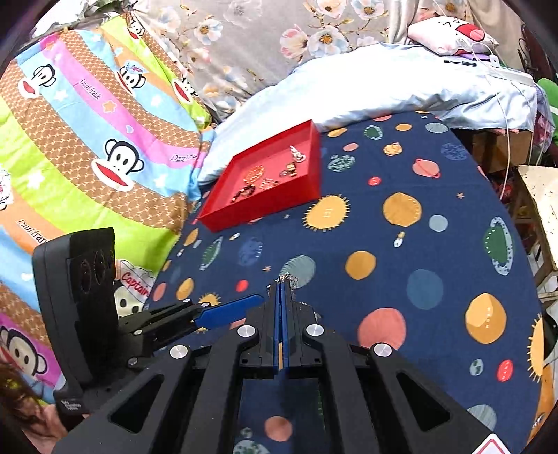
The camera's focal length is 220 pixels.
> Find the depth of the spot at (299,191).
approx. 0.325 metres
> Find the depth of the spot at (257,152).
approx. 0.537 metres
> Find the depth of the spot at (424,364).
approx. 0.129 metres
